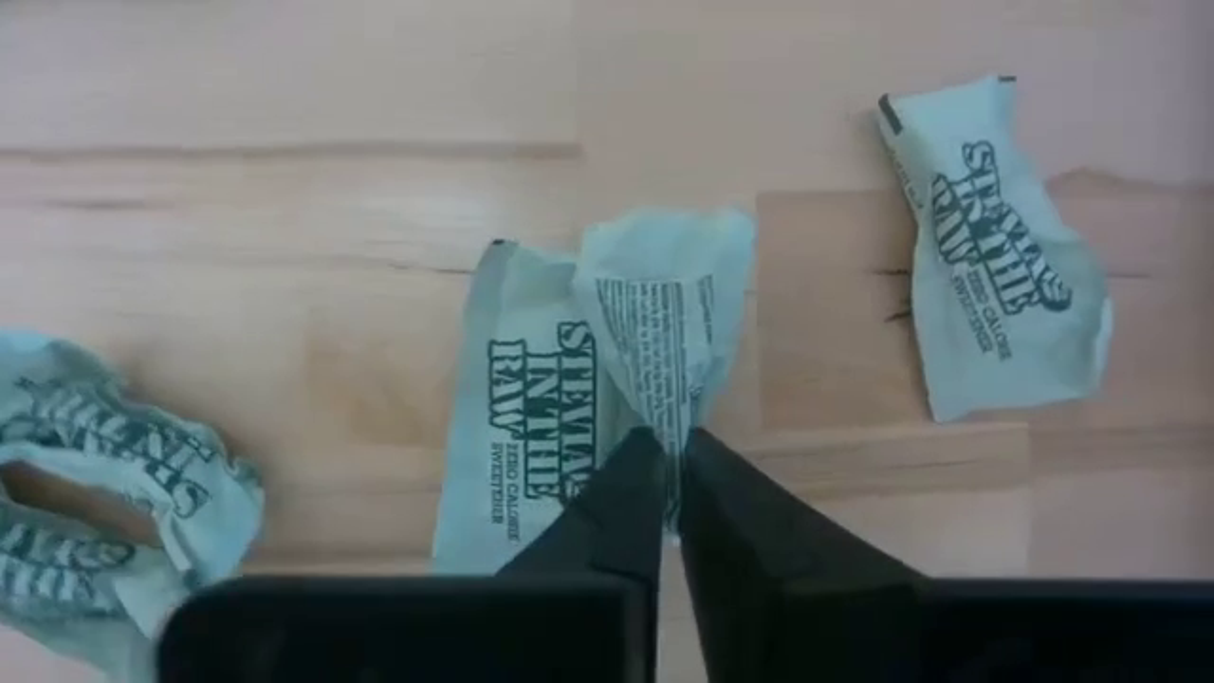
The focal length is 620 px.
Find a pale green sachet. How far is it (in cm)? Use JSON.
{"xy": [1010, 291], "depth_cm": 10.9}
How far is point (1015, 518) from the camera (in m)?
0.118
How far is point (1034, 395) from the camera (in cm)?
11.1
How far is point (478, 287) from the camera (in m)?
0.109
